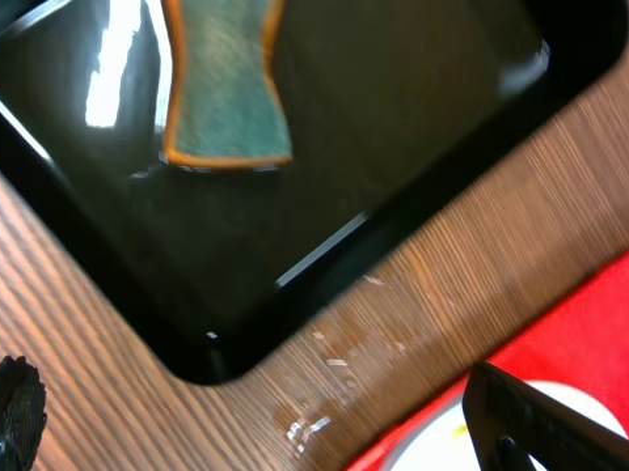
Determine if the sponge at <224, 97> is positioned left of the end effector. Return a boolean. True
Current distance from fingertips to the black tray at <397, 144>? 17.4 centimetres.
If the gripper moves 9 centimetres in the direction it points, is it still short of the sponge at <224, 97>, or not? Return a boolean. True
